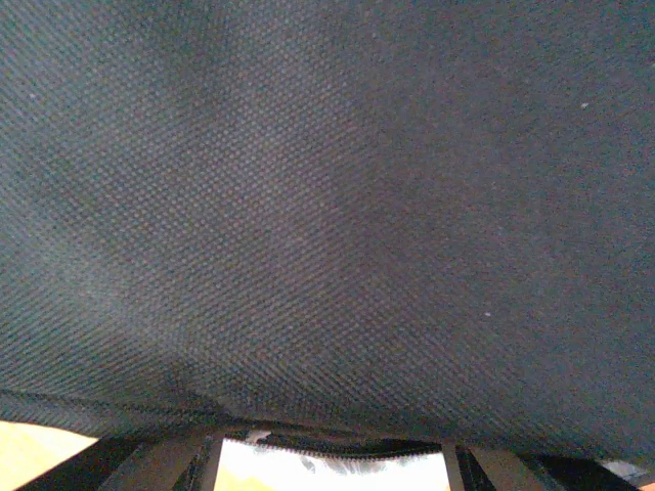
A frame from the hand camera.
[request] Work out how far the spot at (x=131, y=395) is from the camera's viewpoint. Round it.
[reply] 6 centimetres
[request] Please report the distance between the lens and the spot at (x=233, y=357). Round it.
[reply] 6 centimetres
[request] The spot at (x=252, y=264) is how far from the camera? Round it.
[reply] 6 centimetres
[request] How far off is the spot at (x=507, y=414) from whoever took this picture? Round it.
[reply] 6 centimetres
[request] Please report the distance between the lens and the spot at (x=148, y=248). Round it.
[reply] 6 centimetres
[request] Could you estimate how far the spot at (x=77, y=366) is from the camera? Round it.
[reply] 6 centimetres
